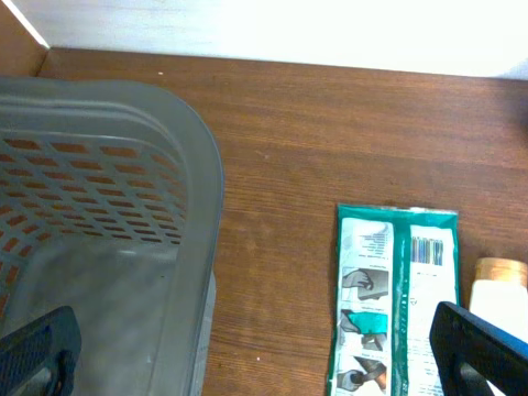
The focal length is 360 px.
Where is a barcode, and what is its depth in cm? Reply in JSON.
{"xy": [426, 248], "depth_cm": 41.7}
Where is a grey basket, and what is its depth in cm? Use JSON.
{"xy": [64, 171], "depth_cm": 27.3}
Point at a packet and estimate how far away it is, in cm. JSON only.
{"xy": [396, 242], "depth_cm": 42.4}
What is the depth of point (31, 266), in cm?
41.8
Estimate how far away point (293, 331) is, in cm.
41.2
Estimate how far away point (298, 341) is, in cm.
40.8
